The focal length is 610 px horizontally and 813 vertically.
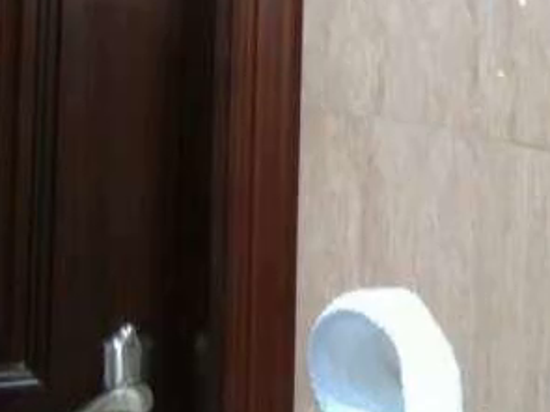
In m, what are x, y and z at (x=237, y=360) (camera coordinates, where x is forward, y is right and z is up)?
(0.565, -0.032, -0.106)

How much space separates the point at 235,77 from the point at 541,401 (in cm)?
49.2

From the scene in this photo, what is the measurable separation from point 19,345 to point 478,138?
507 millimetres

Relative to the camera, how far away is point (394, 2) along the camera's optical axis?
2.185 ft

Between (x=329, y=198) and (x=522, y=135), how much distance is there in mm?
285

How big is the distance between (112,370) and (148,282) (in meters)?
0.072

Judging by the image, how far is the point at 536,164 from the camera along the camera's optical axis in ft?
2.418

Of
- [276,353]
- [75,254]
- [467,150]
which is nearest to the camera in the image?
[276,353]

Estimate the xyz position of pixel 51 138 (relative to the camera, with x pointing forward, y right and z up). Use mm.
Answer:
(626, -205, 47)

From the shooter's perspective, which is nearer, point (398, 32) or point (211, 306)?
point (211, 306)

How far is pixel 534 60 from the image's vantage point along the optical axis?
74.2 centimetres

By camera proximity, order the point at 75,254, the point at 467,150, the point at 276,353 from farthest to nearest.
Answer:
the point at 467,150, the point at 75,254, the point at 276,353

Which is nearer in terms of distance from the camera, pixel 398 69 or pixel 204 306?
pixel 204 306

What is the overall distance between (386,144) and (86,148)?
29.9 centimetres

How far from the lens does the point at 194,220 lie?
632mm

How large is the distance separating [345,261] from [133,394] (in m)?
0.230

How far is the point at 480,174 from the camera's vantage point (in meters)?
0.701

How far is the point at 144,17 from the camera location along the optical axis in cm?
65.4

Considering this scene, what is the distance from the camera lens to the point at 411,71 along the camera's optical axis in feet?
2.191

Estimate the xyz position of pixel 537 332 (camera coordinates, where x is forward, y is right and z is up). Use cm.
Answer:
(72.9, 33.6, -12.3)

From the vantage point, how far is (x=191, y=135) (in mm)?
647

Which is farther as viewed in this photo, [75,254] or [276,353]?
[75,254]

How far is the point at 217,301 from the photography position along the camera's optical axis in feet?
1.902
